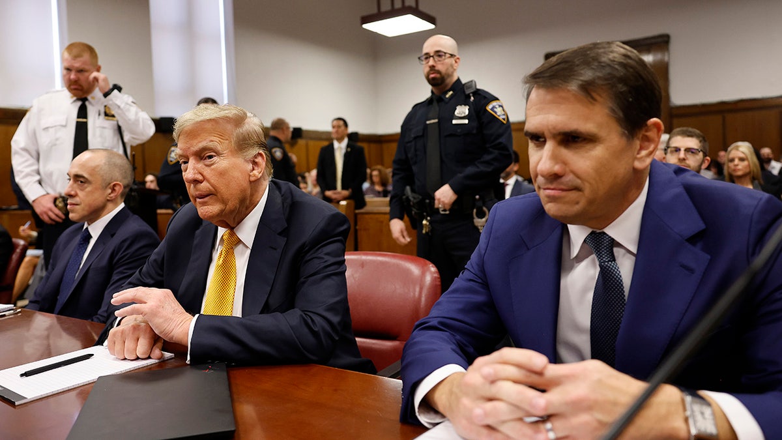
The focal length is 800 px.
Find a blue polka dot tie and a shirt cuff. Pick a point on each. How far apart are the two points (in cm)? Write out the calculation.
Blue polka dot tie: at (606, 300), depth ≈ 129.2 cm
Shirt cuff: at (425, 388), depth ≈ 120.4 cm
Gap in the image plane ≈ 32.2 cm
Depth gap = 129.2 − 120.4 = 8.8 cm
Straight-line distance = √(gap in the image plane² + depth gap²) = √(32.2² + 8.8²) = 33.4 cm
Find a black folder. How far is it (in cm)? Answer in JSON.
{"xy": [159, 405], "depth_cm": 121.8}
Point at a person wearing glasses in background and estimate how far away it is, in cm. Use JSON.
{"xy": [455, 162], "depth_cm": 311.7}
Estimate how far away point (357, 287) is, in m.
1.927
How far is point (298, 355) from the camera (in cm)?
149.5
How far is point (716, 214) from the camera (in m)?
1.249
